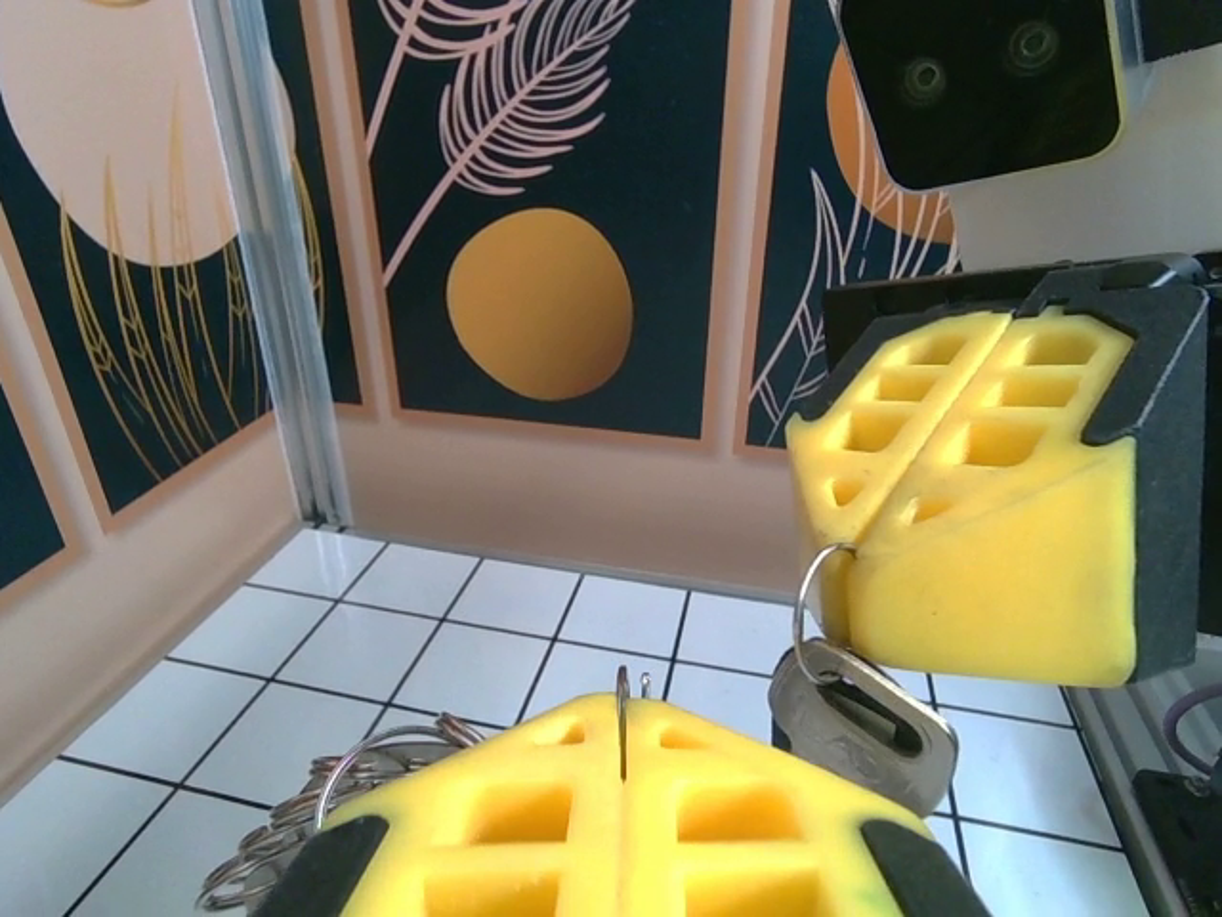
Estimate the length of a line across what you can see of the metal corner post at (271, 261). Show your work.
Actual size ≈ 5.7 cm
Edges: (245, 267), (307, 255)
Apparent size = √((307 - 245)² + (267 - 255)²) = 63 px
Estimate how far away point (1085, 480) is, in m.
0.092
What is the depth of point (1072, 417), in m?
0.101
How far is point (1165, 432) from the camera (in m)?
0.100
